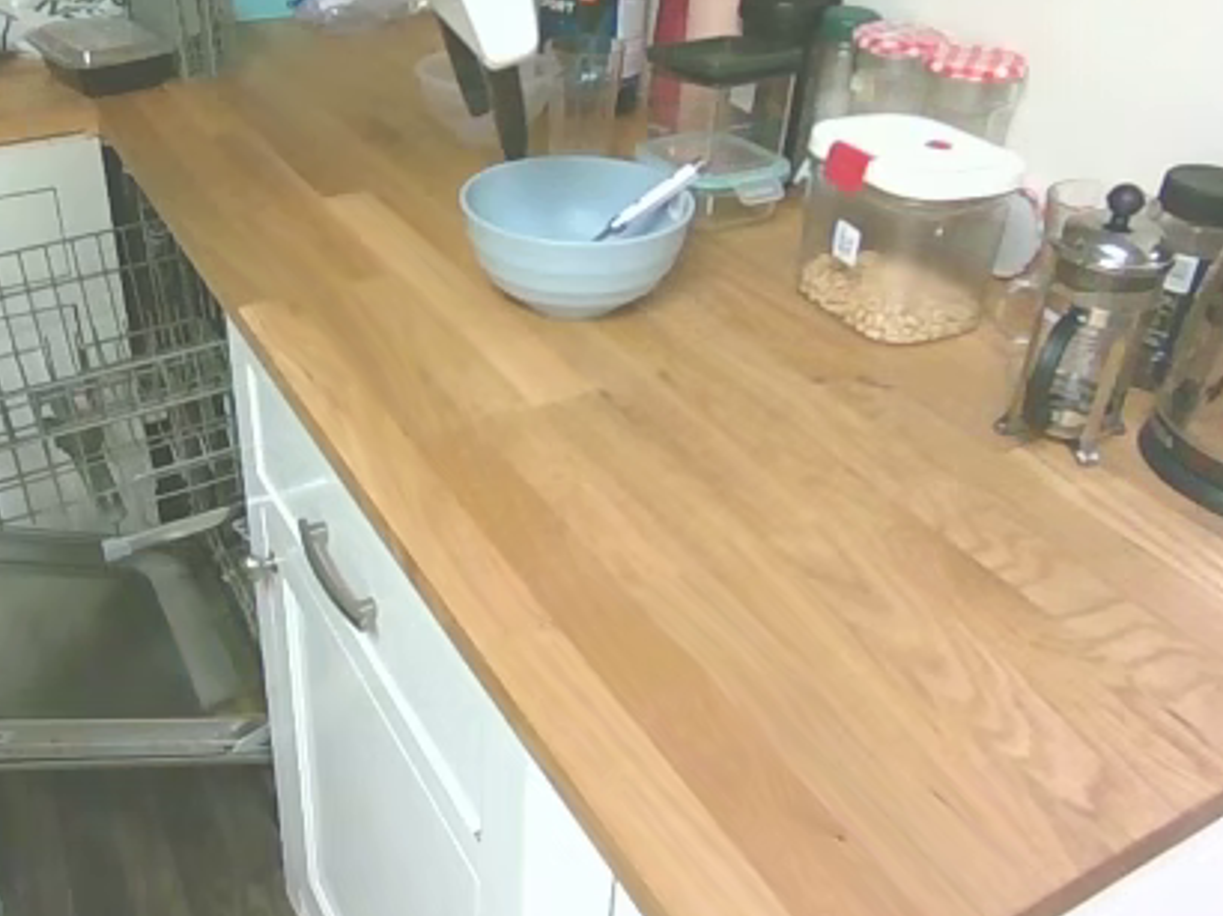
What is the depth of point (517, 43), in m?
0.775
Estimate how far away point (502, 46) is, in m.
0.772
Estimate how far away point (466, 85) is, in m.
0.935
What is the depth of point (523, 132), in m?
0.872
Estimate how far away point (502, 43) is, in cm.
77.1
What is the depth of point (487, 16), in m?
0.760
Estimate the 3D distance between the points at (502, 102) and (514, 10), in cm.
9.4
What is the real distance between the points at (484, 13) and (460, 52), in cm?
16.1
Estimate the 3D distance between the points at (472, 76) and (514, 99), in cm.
9.6
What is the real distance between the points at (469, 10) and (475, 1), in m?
0.007
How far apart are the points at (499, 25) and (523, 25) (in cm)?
1.7
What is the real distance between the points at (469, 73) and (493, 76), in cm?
10.7
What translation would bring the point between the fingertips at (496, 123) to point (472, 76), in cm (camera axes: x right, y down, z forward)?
-1.9, -4.1, 1.5
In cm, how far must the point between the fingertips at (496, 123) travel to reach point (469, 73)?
5.0
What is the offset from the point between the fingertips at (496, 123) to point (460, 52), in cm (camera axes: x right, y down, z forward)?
-2.8, -5.7, 0.1
